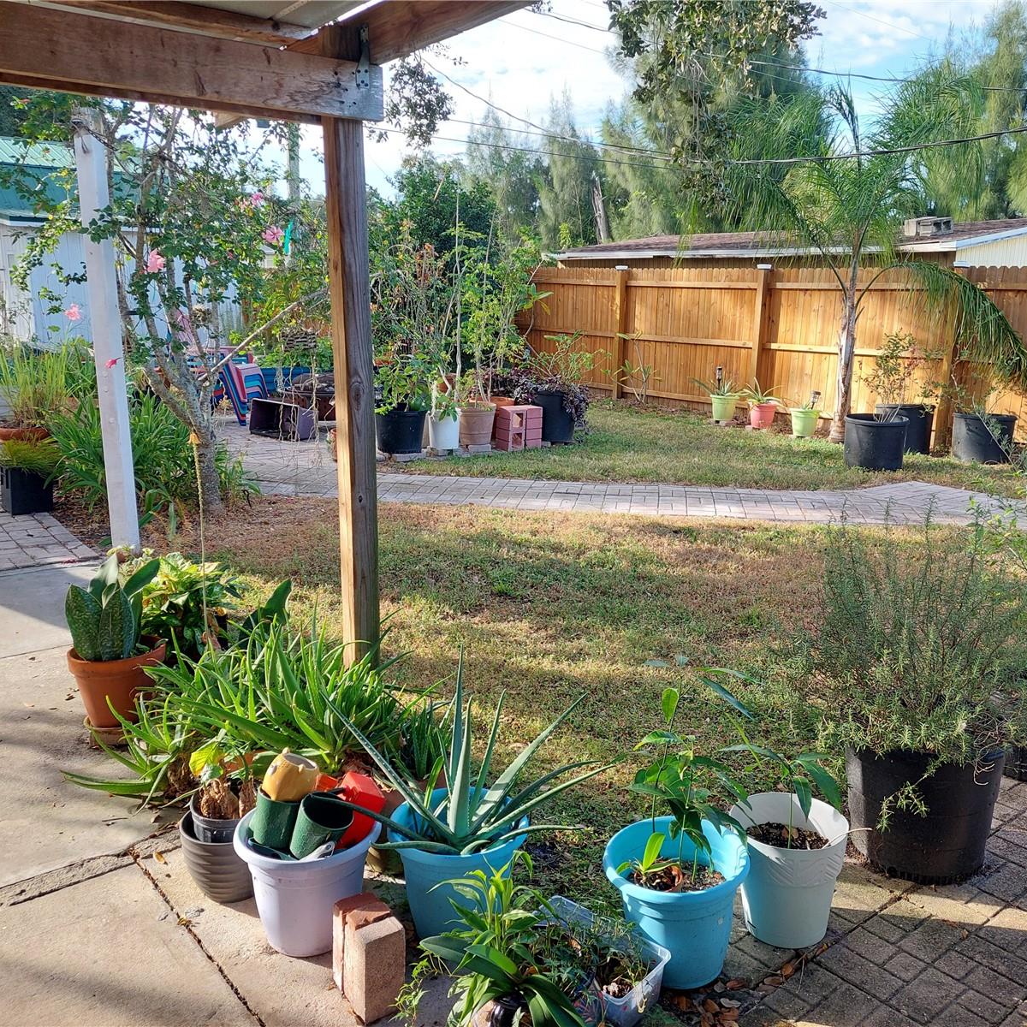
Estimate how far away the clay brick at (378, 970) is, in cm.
218.1
